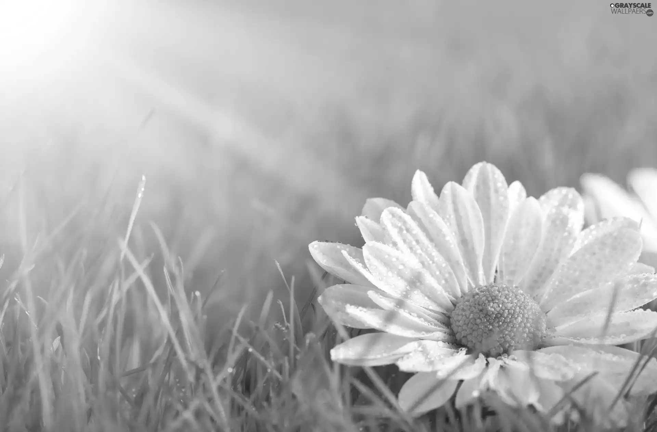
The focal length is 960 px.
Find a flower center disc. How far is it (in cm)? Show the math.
Position in the image: (498, 319)
Opposite edges: (451, 317), (544, 323)
Span in pixels = sqrt((544 - 451)**2 + (323 - 317)**2) = 93 px
Actual span ~ 1.4 cm
Distance = focal length * actual span / span in pixels = 960 * 1.4 / 93 = 14.5 cm
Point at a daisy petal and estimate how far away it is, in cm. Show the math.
Position in the image: (489, 211)
Opposite edges: (485, 162), (492, 282)
Span in pixels = sqrt((492 - 485)**2 + (282 - 162)**2) = 120 px
Actual span ~ 2.0 cm
Distance = focal length * actual span / span in pixels = 960 * 2.0 / 120 = 16.0 cm
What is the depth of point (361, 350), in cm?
13.7
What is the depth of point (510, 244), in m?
0.16
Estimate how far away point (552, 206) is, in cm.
16.2
